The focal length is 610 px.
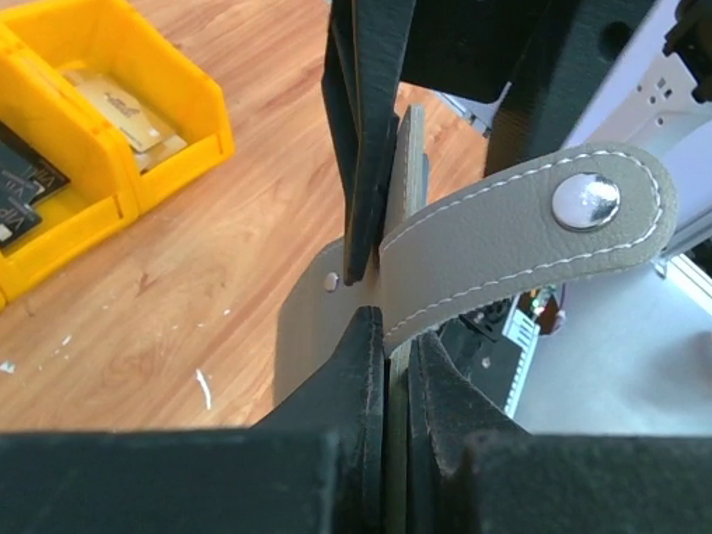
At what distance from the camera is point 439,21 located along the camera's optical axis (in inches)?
6.99

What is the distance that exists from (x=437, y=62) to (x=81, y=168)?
390 mm

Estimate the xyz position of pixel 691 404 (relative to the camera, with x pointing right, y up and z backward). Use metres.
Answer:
(0.455, -0.187, -0.789)

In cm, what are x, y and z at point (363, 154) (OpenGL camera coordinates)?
(0.2, 2.8, -15.2)

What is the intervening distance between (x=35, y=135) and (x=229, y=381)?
0.828 feet

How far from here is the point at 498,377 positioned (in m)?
0.640

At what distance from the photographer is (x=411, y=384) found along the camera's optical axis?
99mm

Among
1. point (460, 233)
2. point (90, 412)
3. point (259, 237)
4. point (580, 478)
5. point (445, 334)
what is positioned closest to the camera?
point (580, 478)

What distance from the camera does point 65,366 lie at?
0.455 m

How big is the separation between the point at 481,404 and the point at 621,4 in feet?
0.343

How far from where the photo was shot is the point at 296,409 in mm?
88

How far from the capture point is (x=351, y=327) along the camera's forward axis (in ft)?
0.430

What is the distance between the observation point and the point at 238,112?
65.9 centimetres

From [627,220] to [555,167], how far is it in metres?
0.013

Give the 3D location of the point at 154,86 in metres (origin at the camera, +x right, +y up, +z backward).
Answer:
(-0.188, 0.170, -0.578)

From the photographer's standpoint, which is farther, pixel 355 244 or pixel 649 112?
pixel 649 112

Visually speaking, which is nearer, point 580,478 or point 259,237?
point 580,478

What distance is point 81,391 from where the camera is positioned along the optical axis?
17.77 inches

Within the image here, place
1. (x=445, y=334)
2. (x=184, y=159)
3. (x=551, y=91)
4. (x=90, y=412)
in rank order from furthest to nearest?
(x=445, y=334) > (x=184, y=159) > (x=90, y=412) > (x=551, y=91)

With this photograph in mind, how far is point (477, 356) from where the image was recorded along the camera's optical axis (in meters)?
0.640

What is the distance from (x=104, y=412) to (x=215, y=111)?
0.901 ft

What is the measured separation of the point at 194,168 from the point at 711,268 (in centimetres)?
239.6

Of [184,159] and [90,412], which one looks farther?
[184,159]
